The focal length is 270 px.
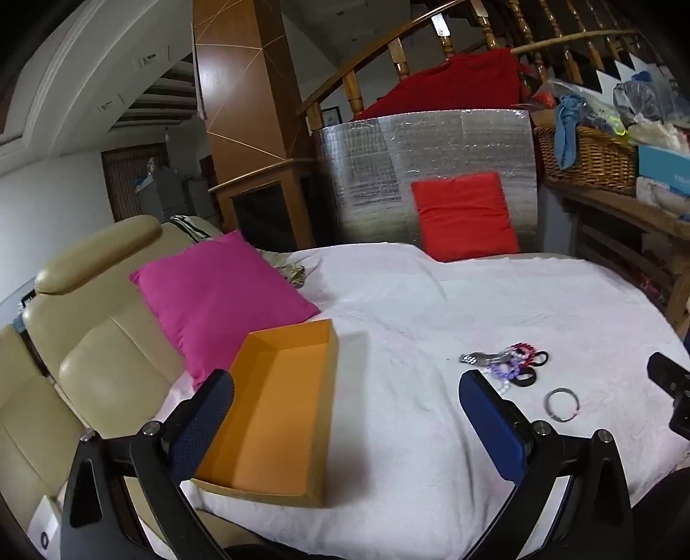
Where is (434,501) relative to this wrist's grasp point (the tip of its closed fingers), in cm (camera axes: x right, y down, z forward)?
(11.0, 21.5, 10.5)

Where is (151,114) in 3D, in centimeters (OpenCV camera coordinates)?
(-300.2, -282.3, 253.0)

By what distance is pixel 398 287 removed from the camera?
0.74 meters

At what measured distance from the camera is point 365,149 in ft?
3.41

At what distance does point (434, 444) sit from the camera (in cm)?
30.6

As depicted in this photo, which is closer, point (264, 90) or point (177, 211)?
point (264, 90)

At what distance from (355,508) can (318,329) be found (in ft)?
1.19

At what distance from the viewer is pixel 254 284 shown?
0.65m

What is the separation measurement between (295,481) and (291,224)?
38.53 inches

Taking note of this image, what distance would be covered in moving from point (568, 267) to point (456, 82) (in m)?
0.89

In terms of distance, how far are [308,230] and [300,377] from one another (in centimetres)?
73.8

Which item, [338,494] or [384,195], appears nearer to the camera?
[338,494]

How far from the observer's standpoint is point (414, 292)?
0.69 m

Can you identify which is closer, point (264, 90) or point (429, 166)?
point (264, 90)

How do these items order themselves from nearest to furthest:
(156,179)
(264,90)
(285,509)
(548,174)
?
(285,509), (548,174), (264,90), (156,179)

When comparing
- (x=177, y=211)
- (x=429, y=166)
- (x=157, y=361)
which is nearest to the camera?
(x=157, y=361)

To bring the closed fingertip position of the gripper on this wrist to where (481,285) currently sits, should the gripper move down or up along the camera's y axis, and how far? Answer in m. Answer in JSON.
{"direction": "up", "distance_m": 0.062}

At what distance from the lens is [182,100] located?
2.66 meters

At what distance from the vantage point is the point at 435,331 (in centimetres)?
52.5

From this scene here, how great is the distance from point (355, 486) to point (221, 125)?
1321 millimetres

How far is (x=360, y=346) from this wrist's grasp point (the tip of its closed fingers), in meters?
0.41

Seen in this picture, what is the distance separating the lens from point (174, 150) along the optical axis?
12.690 feet

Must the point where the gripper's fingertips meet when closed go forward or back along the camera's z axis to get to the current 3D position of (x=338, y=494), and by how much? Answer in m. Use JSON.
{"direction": "forward", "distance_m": 0.147}

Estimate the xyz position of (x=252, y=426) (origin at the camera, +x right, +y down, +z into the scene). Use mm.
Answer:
(-159, 226, 397)

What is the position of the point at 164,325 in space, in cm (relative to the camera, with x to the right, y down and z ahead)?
(-42.1, 6.8, 51.3)

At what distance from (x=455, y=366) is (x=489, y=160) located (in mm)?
971

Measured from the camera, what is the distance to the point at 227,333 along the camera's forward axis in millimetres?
547
